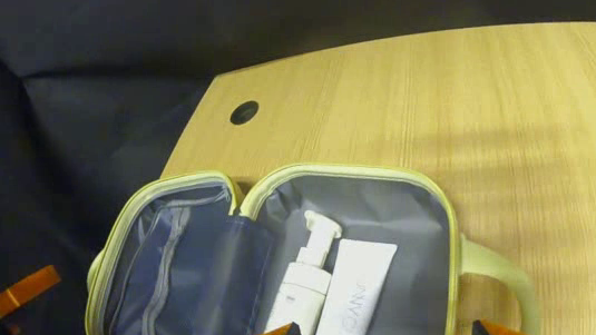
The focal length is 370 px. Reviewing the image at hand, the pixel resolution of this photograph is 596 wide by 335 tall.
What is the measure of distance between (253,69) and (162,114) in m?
0.208

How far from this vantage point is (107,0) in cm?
38.3

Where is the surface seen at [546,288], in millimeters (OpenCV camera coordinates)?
(218, 126, 246)

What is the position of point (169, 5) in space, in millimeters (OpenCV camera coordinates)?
(-190, -251, 425)

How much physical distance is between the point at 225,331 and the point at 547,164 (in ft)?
1.243

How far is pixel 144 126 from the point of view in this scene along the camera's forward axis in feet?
2.258

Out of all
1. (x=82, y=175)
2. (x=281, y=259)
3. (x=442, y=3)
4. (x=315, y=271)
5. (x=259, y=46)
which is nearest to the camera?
(x=315, y=271)

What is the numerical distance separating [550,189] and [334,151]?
0.271 m

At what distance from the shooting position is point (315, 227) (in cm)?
36.5

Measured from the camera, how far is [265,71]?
2.197 feet

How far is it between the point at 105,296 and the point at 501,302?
0.461m

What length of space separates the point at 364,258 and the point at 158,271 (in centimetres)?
26.9

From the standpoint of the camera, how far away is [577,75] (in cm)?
35.0

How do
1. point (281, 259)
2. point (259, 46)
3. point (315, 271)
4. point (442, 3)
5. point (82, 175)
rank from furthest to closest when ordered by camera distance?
point (82, 175), point (259, 46), point (442, 3), point (281, 259), point (315, 271)

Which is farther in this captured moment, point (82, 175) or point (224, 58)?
point (82, 175)

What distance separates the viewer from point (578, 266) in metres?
0.239

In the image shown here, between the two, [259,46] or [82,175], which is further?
[82,175]

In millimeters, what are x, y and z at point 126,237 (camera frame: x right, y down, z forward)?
(-246, 106, 451)

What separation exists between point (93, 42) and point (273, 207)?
15.83 inches

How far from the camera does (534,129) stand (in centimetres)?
34.3

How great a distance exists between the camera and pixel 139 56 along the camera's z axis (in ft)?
1.665

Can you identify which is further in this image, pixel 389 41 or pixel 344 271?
pixel 389 41

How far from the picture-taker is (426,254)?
0.302m
